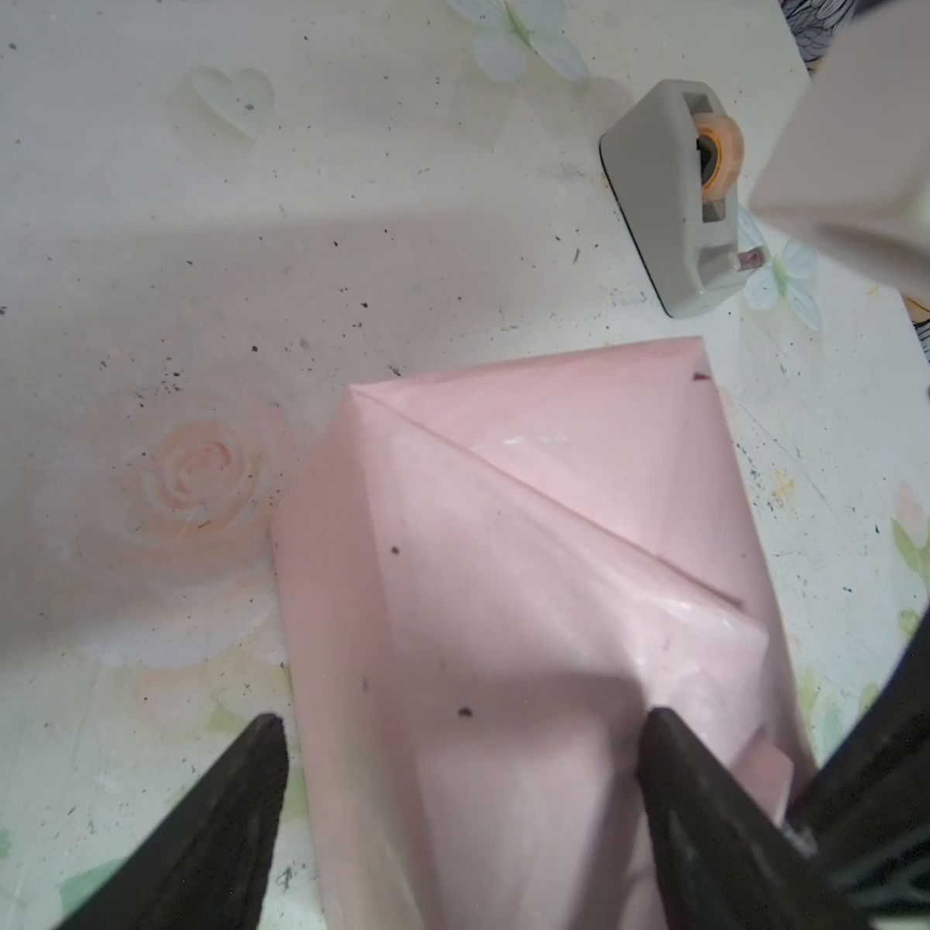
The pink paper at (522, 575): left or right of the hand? Right.
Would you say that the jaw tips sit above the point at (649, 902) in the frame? Yes.
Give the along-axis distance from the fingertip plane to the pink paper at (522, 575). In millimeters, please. 8mm in the pointing direction.
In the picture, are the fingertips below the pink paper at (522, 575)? Yes.
